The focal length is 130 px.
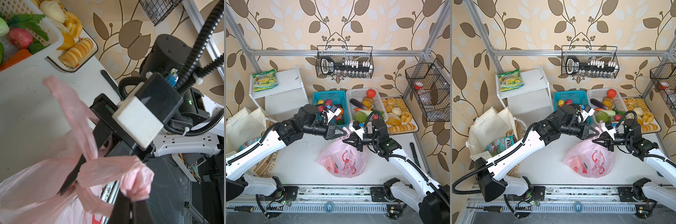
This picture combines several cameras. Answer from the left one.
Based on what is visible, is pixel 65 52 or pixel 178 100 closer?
pixel 178 100

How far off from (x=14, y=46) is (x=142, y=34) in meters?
0.448

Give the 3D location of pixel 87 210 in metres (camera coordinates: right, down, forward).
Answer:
(-0.022, 0.085, 0.120)

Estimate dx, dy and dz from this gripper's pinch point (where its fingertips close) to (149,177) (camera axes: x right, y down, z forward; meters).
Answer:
(0.011, -0.010, -0.014)

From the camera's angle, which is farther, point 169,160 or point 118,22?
point 169,160

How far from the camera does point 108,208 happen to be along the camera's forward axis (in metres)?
0.111

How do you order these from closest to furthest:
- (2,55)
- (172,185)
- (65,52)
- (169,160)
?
(2,55) < (65,52) < (172,185) < (169,160)

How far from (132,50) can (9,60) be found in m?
0.448

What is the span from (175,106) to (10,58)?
43.5 centimetres

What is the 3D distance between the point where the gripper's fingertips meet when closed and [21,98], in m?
0.392

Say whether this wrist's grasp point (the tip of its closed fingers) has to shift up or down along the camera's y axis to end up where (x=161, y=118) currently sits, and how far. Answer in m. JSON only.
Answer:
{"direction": "up", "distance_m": 0.047}

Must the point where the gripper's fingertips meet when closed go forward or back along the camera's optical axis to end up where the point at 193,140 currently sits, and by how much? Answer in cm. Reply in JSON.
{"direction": "forward", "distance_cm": 26.0}

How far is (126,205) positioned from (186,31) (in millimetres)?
578

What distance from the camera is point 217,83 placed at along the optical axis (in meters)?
0.479

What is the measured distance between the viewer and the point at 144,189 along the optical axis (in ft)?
0.240

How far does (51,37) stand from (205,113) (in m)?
0.452

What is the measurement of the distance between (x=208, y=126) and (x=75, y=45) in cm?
53.2

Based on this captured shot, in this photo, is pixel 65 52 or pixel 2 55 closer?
pixel 2 55

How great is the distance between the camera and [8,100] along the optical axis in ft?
1.190

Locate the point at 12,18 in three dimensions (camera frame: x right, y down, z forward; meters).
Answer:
(-0.249, -0.221, 0.360)

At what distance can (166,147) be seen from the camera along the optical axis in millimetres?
381

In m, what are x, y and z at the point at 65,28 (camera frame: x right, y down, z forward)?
(-0.166, -0.282, 0.485)

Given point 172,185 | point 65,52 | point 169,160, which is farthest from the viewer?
point 169,160

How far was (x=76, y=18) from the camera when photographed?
55.9 cm

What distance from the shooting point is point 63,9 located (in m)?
0.553

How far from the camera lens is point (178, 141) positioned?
0.371 metres

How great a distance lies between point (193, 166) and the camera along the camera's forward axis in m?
0.734
